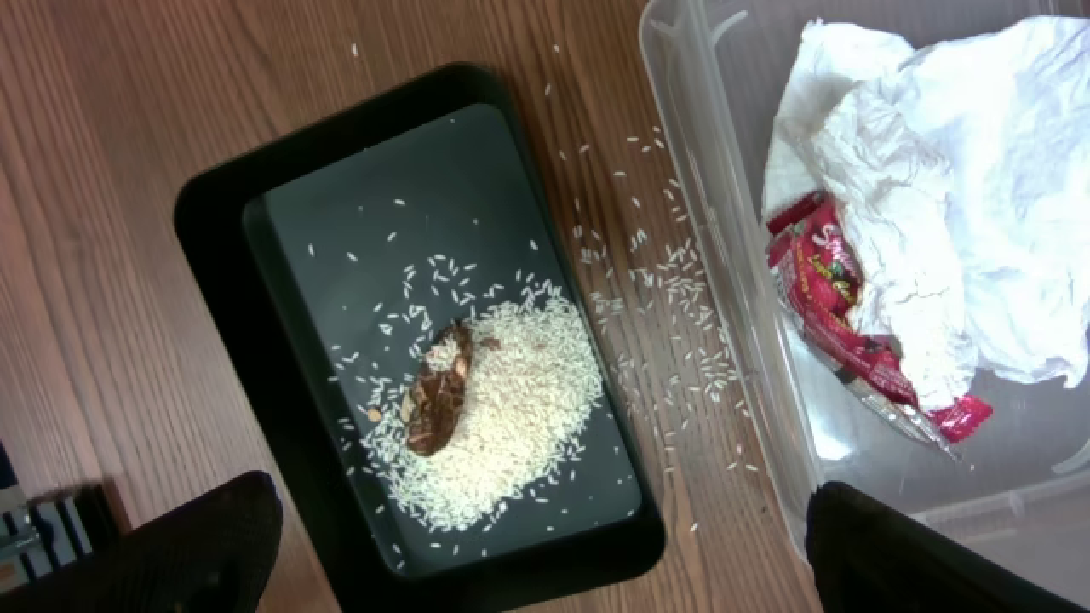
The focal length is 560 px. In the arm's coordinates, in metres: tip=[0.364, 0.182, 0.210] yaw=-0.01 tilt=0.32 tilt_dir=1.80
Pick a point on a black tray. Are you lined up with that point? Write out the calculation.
Black tray: pixel (426, 147)
Spot straight below the gripper: (576, 316)
Offset right in the image ~ -0.082 m
Offset up in the image ~ 0.089 m
Image right, in the arm's axes = (cos(yaw), sin(yaw)) = (cos(-0.01), sin(-0.01)) = (1.000, -0.010)
Image up, in the arm's axes = (-sin(yaw), cos(yaw)) = (0.010, 1.000)
Move = offset right * image right + offset up * image up = -0.082 * (1.000, -0.010) + 0.089 * (0.010, 1.000) = (-0.081, 0.090) m
Target = tip + move = (0.364, 0.182) + (-0.081, 0.090) = (0.283, 0.272) m
Length of the move = sqrt((-0.081)**2 + 0.090**2) = 0.121 m
Lined up (within 0.02 m)? 0.121 >= 0.02, so no
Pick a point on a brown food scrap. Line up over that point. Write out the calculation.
Brown food scrap: pixel (436, 392)
Spot straight below the gripper: (576, 316)
Offset right in the image ~ -0.073 m
Offset up in the image ~ -0.040 m
Image right, in the arm's axes = (cos(yaw), sin(yaw)) = (cos(-0.01), sin(-0.01)) = (1.000, -0.010)
Image up, in the arm's axes = (-sin(yaw), cos(yaw)) = (0.010, 1.000)
Move = offset right * image right + offset up * image up = -0.073 * (1.000, -0.010) + (-0.040) * (0.010, 1.000) = (-0.073, -0.039) m
Target = tip + move = (0.364, 0.182) + (-0.073, -0.039) = (0.291, 0.143) m
Length of the move = sqrt((-0.073)**2 + (-0.039)**2) = 0.083 m
Lined up before the move (within 0.02 m)? 0.083 >= 0.02, so no
